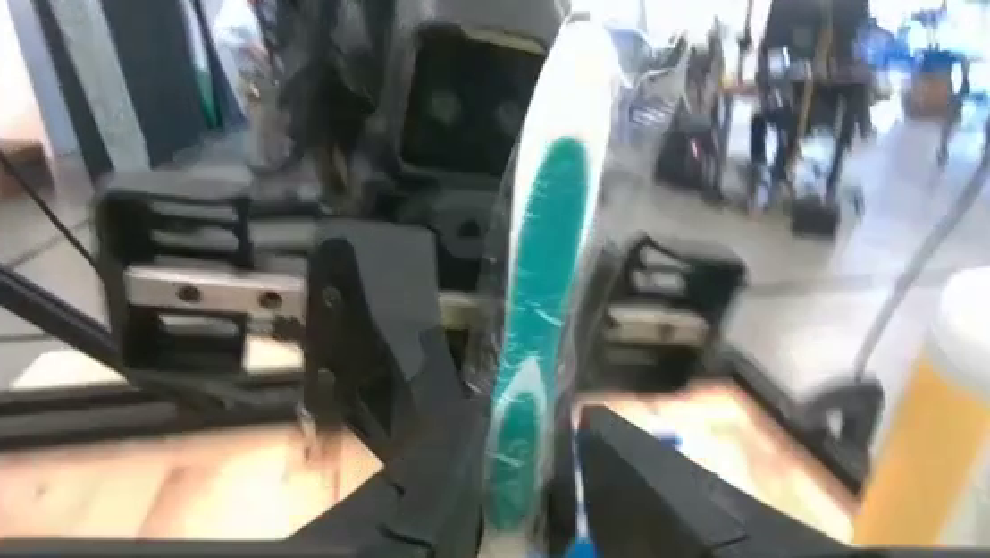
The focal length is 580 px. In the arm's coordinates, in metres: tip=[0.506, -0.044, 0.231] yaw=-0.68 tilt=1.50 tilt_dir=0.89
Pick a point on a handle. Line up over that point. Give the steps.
Handle: pixel (520, 421)
Going straight down, the gripper lands at: (540, 422)
Offset right in the picture ≈ -0.004 m
Offset up in the picture ≈ -0.007 m
Picture right, in the arm's axes = (cos(yaw), sin(yaw)) = (cos(-0.68), sin(-0.68)) = (0.778, -0.629)
Picture up, in the arm's axes = (-sin(yaw), cos(yaw)) = (0.629, 0.778)
Move = offset right * picture right + offset up * picture up = -0.004 * (0.778, -0.629) + (-0.007) * (0.629, 0.778) = (-0.008, -0.003) m
Goal = tip + move = (0.506, -0.044) + (-0.008, -0.003) = (0.498, -0.047) m
Distance to move = sqrt((-0.008)^2 + (-0.003)^2) = 0.009 m
Lined up before the move (within 0.02 m)? 0.009 < 0.02, so yes
